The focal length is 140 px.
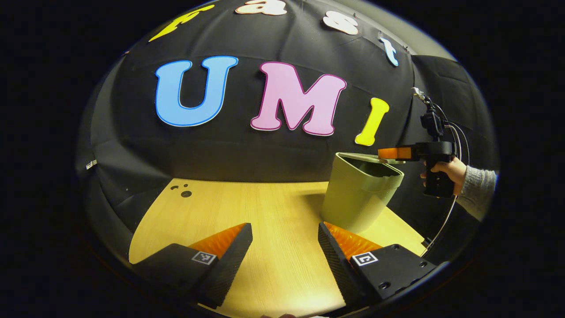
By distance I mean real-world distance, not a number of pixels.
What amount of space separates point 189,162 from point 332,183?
1.954 feet

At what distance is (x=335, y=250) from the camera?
0.279ft

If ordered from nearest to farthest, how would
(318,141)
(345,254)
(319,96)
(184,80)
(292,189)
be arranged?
(345,254), (184,80), (319,96), (318,141), (292,189)

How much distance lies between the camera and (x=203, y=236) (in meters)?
0.347

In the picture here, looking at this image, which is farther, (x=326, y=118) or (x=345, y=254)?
(x=326, y=118)

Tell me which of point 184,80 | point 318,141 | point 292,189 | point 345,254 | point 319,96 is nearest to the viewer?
point 345,254

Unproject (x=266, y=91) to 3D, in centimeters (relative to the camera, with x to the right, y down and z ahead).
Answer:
(-5.7, -27.0, 42.1)

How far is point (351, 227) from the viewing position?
1.239ft

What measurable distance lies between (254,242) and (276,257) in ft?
0.291

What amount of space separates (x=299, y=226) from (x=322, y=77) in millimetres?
625

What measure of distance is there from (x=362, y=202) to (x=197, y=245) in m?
0.378

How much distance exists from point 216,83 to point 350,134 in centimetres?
58.3

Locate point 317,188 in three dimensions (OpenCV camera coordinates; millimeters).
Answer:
(174, 155, 700)

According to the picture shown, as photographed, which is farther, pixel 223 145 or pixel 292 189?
pixel 292 189

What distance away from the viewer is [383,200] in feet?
1.096

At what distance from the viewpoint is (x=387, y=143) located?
25.24 inches

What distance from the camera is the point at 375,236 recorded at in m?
0.383

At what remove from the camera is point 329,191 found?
0.468 metres

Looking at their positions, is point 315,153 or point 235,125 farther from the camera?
point 315,153

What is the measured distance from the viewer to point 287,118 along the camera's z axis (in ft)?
1.616

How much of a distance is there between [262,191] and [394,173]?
0.556m

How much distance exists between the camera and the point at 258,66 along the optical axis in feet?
1.192

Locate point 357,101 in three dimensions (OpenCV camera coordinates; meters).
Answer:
(0.311, -0.288, 0.480)
